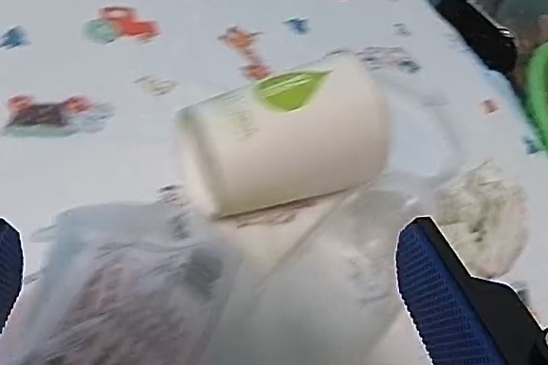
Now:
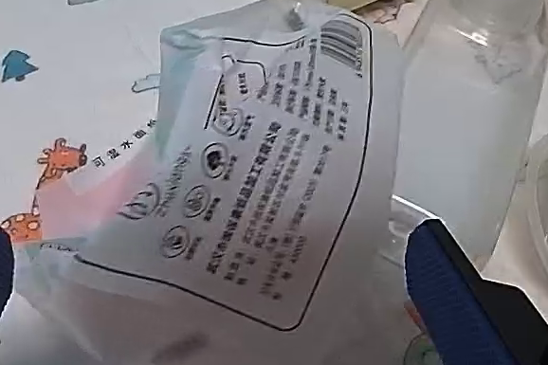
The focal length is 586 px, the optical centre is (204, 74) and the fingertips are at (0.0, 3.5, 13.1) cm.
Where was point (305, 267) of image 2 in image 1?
out of view
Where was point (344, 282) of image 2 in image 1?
out of view
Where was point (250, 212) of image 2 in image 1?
out of view
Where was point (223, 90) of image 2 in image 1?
[88, 294]
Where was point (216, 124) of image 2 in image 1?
[66, 338]
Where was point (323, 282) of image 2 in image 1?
out of view
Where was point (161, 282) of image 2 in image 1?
out of view
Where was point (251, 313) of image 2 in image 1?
out of view
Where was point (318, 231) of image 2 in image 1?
out of view
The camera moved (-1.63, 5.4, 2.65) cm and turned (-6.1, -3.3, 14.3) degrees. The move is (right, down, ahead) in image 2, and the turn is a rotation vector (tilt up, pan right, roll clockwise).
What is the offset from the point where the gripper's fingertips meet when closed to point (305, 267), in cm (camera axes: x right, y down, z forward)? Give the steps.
Same point in image 1: out of view, so can't triangulate
Depth ≈ 13.5 cm
Right of the camera ≈ 2.4 cm
Down from the camera ≈ 4.7 cm
Offset = (right, down, depth) - fingertips = (2.4, 4.7, 13.5) - (0.0, 3.5, 13.1) = (2.4, 1.2, 0.4) cm
Would the fingertips close on that exact spot? maybe
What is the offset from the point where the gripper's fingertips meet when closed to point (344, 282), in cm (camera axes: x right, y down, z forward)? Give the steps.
Same point in image 1: out of view, so can't triangulate
Depth ≈ 13.5 cm
Right of the camera ≈ 3.4 cm
Down from the camera ≈ 5.1 cm
Offset = (right, down, depth) - fingertips = (3.4, 5.1, 13.5) - (0.0, 3.5, 13.1) = (3.4, 1.6, 0.4) cm
Would the fingertips close on that exact spot? maybe
